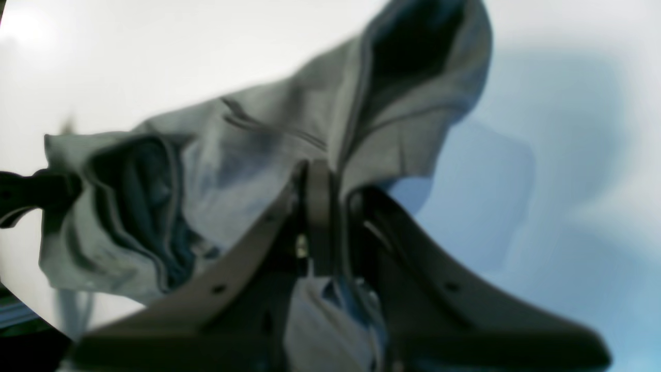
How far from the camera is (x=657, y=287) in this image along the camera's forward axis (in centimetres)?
13.2

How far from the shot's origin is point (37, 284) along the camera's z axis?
40.3cm

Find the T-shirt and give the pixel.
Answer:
(248,150)
